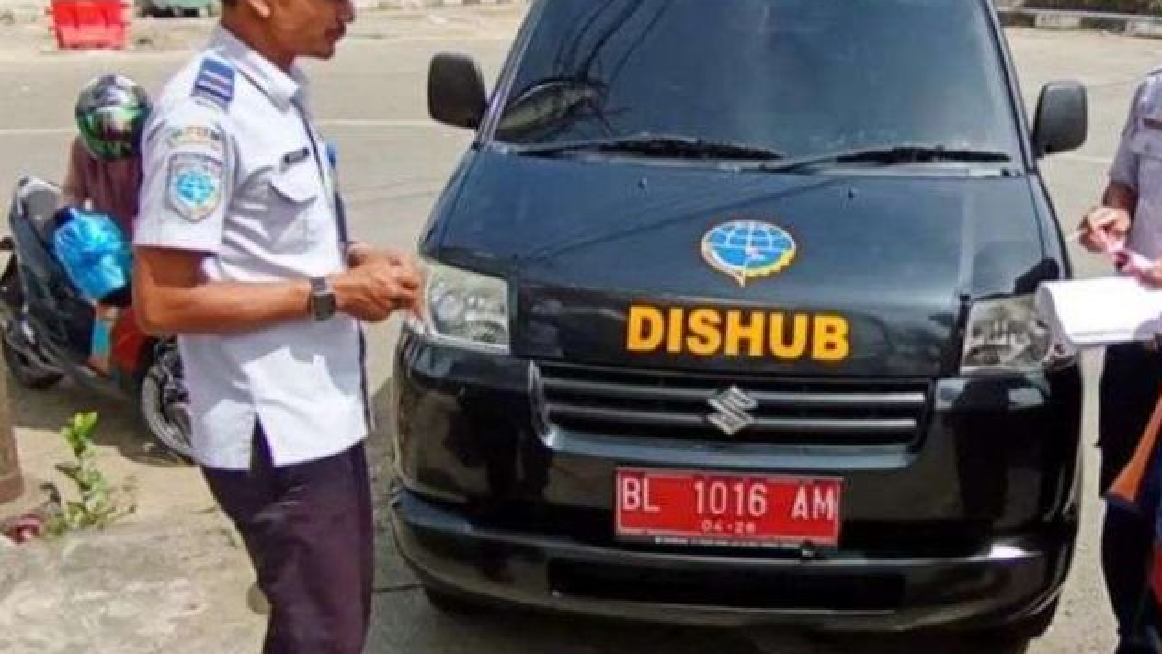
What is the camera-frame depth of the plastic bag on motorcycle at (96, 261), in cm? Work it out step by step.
Edge pixels: (91, 210), (91, 304)
True size across the line of sight: about 32.0 cm
Apparent size = 304 - 210 = 94 px
Focal length: about 1260 px
Depth = focal length * true size / apparent size = 1260 * 32.0 / 94 = 428.9 cm
